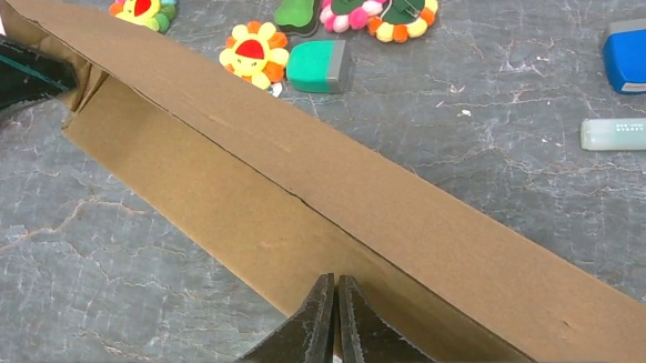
the plain brown corrugated cardboard box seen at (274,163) forward offset from the fingertips along the gripper's axis: 2.8 centimeters
sideways offset of the plain brown corrugated cardboard box from fingertips: Left by 2.1 centimeters
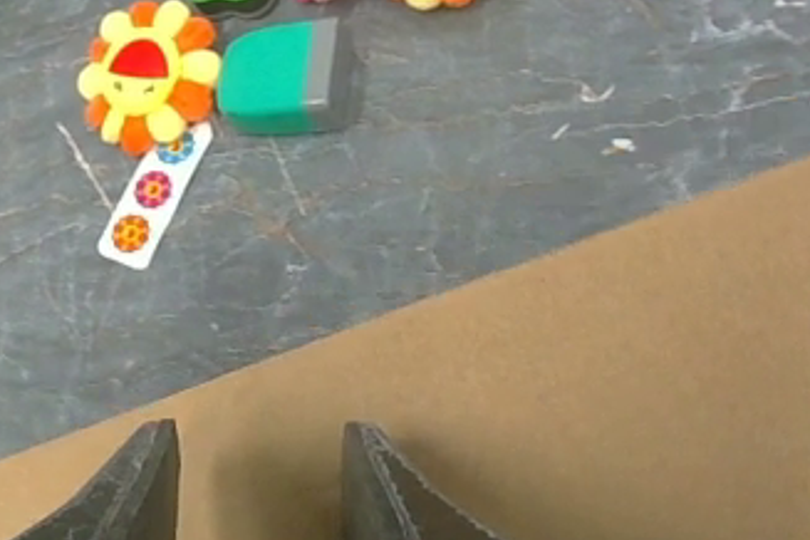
sideways offset of the plain brown corrugated cardboard box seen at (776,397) from fingertips: Right by 6.9 centimeters
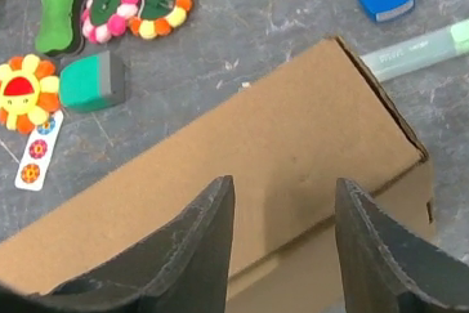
sideways offset of the plain brown corrugated cardboard box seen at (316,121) from fingertips: Right by 1.1 centimeters
